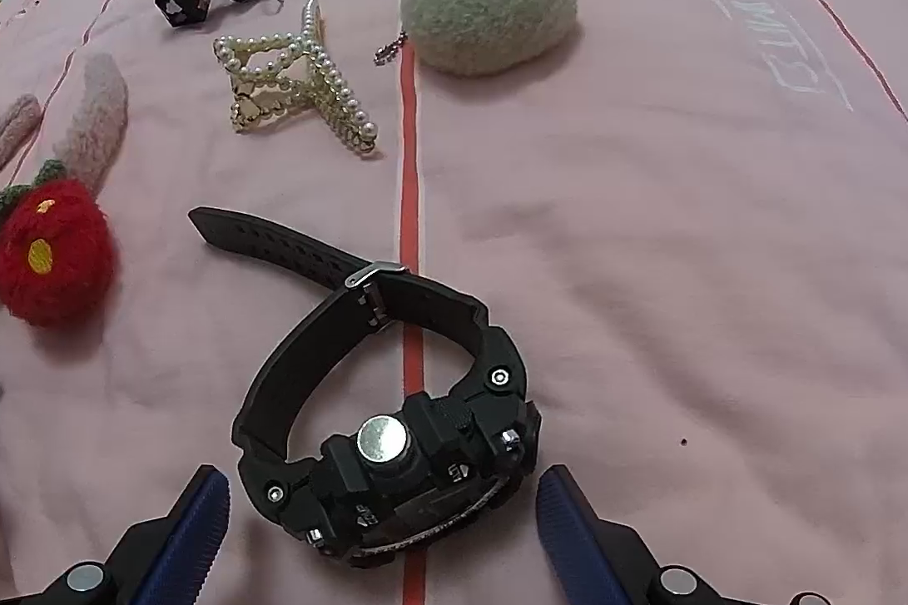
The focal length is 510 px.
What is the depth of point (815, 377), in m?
0.107
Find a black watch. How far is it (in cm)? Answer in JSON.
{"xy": [381, 420], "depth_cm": 8.8}
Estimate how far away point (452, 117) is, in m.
0.170
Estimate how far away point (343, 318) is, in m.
0.131
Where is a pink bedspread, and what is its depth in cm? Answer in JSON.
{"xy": [714, 287], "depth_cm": 12.4}
